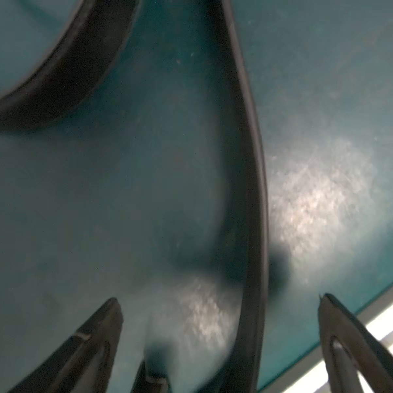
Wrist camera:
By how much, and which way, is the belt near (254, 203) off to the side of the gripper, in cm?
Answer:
Right 2.1 cm
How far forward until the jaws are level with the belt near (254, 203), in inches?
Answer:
Approximately 1.3 in
